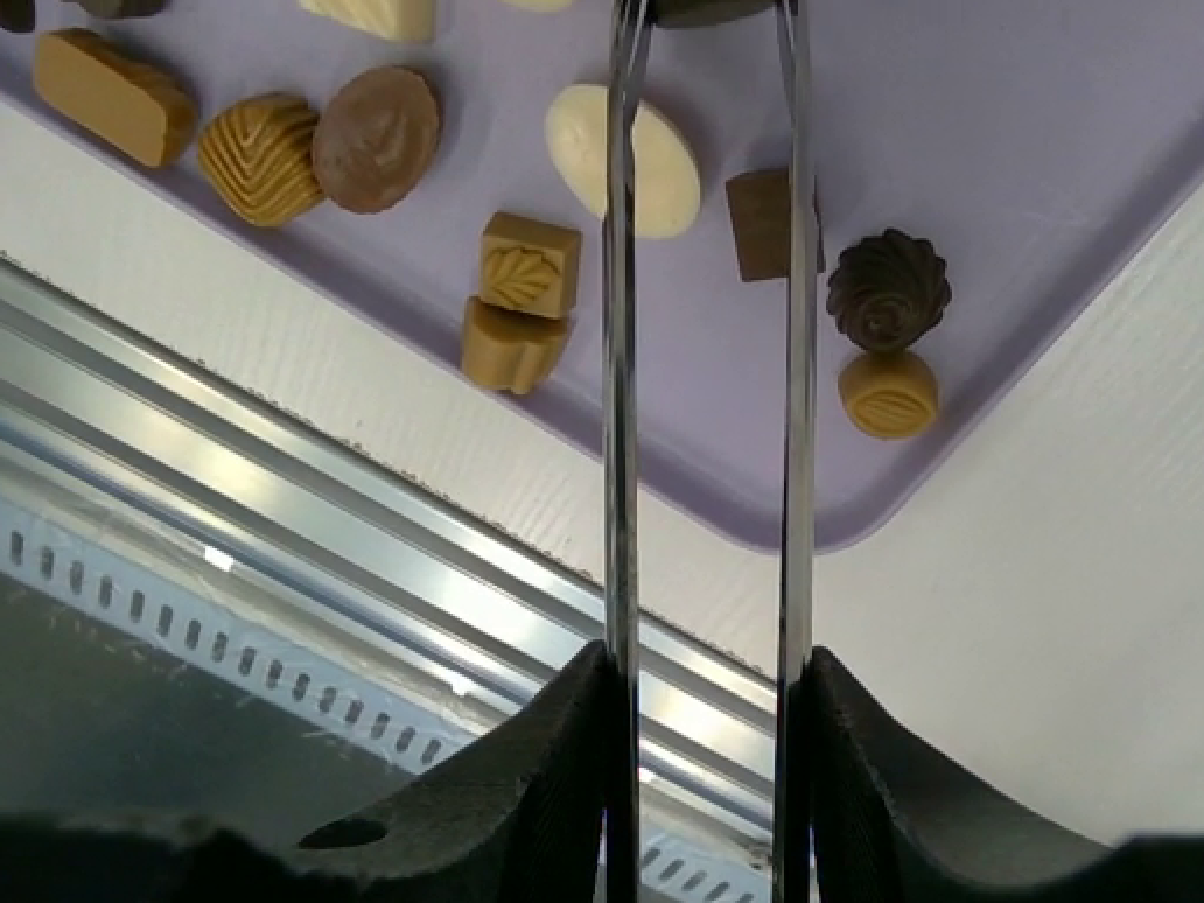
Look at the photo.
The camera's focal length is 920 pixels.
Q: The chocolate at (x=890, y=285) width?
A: approximately 28 mm
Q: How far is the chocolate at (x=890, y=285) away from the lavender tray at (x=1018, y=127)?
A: approximately 43 mm
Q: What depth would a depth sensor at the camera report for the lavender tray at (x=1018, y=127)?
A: approximately 202 mm
